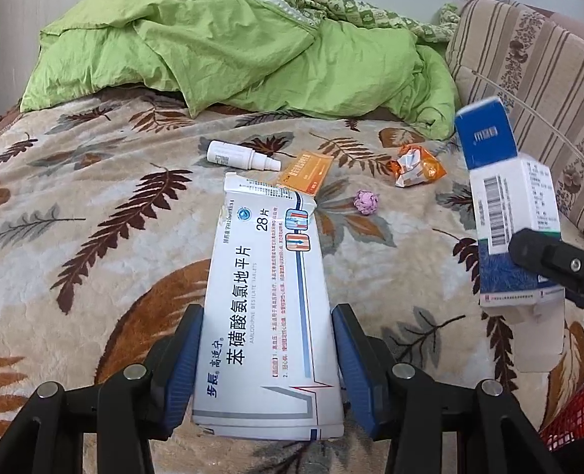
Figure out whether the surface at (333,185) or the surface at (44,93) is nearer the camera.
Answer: The surface at (333,185).
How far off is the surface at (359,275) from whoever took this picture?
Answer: Approximately 10.9 inches.
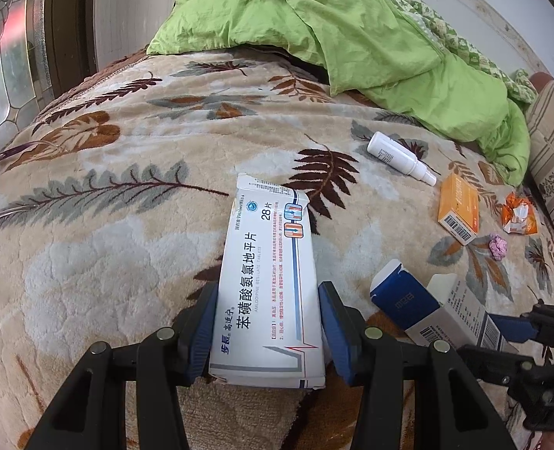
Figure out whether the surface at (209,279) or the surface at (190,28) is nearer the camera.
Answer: The surface at (209,279).
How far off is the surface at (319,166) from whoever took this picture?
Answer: Approximately 8.7 inches.
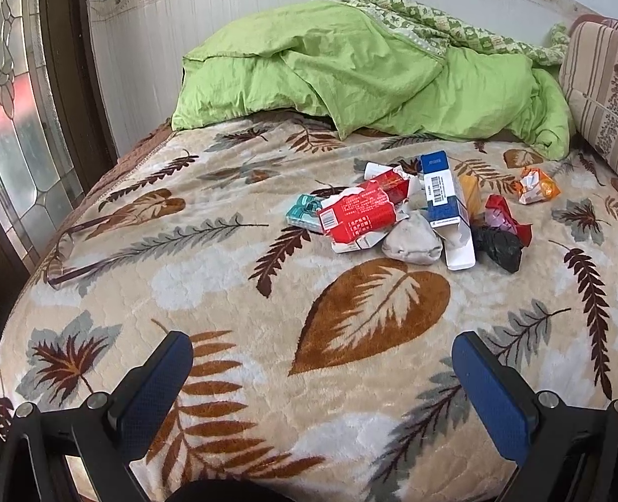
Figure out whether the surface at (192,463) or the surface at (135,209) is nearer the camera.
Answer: The surface at (192,463).
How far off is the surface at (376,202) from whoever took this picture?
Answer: Approximately 13.0 inches.
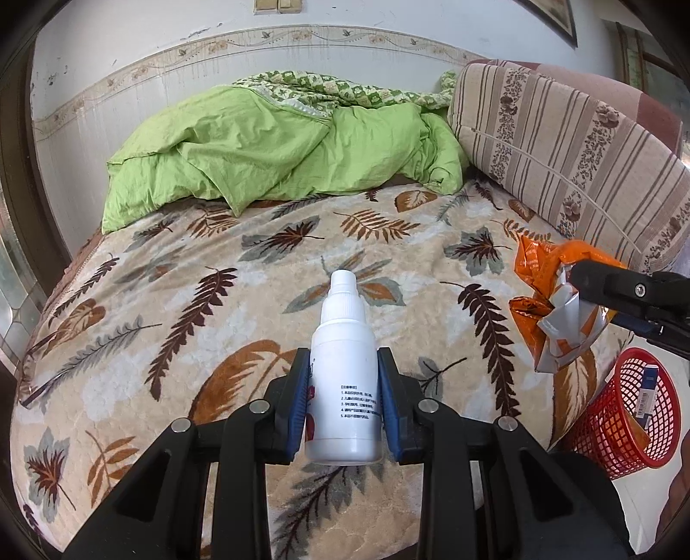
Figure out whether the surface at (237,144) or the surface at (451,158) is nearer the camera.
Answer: The surface at (237,144).
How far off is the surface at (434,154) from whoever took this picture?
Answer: Approximately 27.8 inches.
